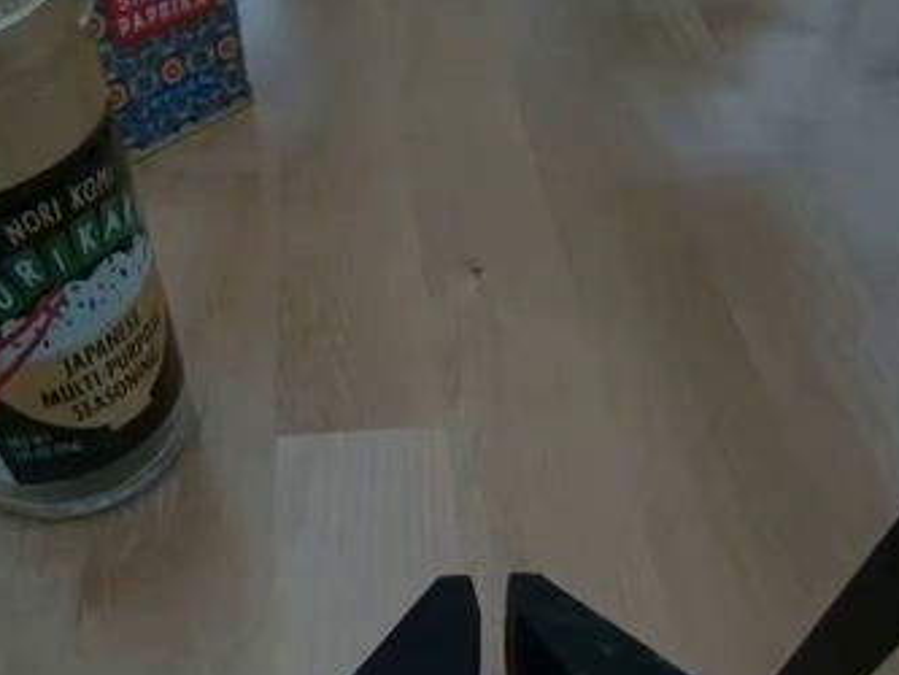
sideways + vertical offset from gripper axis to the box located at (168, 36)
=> Left by 8.9 cm, then up by 8.6 cm.
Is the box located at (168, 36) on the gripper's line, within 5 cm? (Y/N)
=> N.
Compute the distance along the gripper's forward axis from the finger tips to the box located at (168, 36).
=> Around 22.2 cm.
